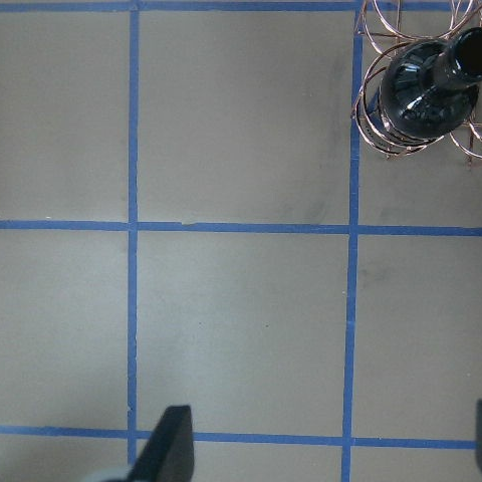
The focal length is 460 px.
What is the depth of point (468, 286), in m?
0.508
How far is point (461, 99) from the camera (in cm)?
32.0
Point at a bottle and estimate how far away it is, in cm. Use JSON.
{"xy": [429, 89], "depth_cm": 31.4}
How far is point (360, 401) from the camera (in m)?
0.520
